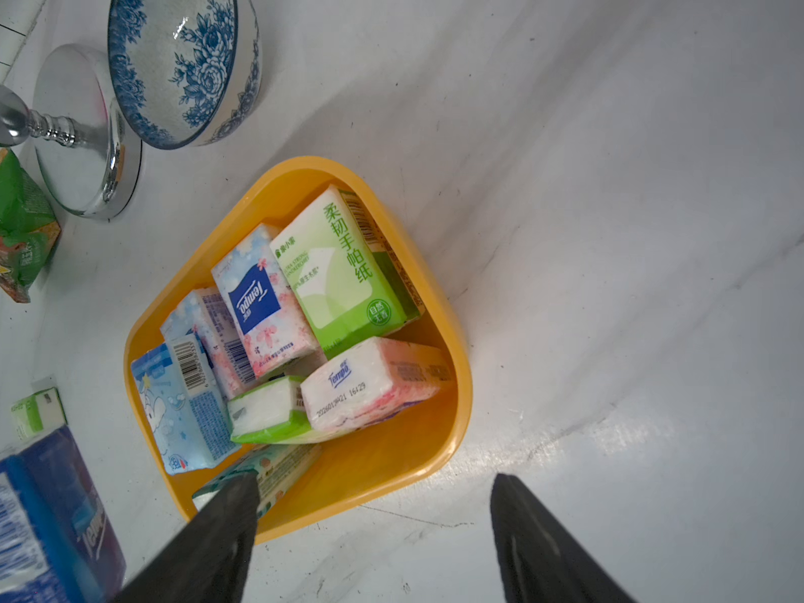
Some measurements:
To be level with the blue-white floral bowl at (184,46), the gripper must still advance 9in.
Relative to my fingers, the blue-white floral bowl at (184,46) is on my left.
